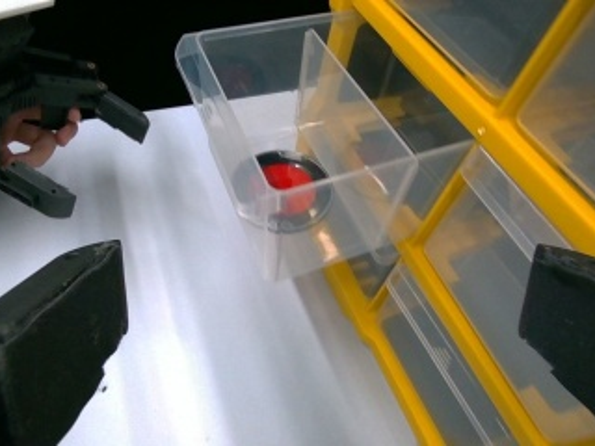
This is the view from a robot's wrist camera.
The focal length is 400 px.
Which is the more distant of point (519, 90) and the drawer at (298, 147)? The drawer at (298, 147)
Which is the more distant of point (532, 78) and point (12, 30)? Point (12, 30)
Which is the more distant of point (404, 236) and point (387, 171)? Point (404, 236)
